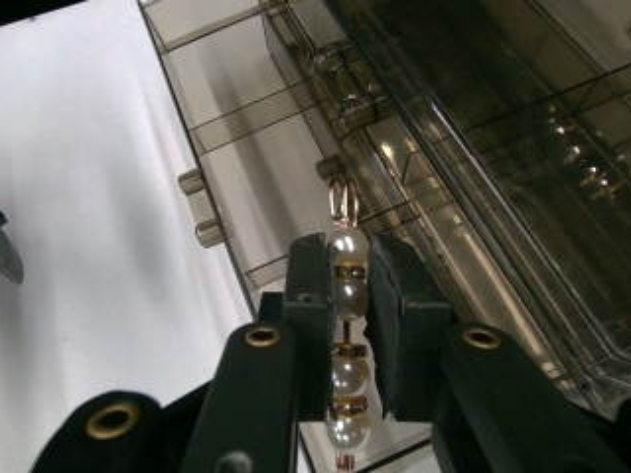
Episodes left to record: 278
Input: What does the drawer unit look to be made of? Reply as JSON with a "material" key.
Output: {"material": "clear plastic"}
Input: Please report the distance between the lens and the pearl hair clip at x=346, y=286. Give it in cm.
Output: 9.2 cm
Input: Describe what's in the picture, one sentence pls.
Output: A black two-jaw gripper holds a piece with pearl-like beads and gold-coloured metal above a see-through drawer unit on a white surface.
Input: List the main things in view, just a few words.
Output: gripper jaws, beaded item, clear drawers, white surface
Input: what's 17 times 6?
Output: 17 times 6 is 102.
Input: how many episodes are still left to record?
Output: There are 278 episodes left to record.
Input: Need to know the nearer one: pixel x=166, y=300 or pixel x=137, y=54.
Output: Pixel x=166, y=300
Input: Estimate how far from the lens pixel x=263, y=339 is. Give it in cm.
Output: 7.0 cm
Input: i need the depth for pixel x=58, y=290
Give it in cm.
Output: 21.7 cm
